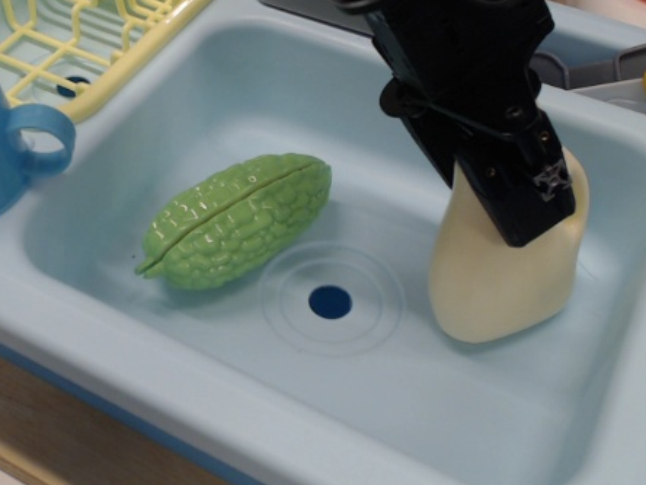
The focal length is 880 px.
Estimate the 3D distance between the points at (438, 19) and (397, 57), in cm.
2.1
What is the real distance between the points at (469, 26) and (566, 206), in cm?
7.5
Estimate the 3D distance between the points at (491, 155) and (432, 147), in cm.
5.7
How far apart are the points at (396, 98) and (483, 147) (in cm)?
5.4
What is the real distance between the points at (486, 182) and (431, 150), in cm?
5.3
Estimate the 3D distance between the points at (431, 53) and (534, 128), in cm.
4.1
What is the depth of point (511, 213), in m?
0.288
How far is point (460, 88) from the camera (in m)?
0.281
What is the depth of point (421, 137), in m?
0.327
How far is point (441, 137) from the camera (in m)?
0.329
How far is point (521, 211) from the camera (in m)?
0.299
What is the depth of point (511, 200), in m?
0.284
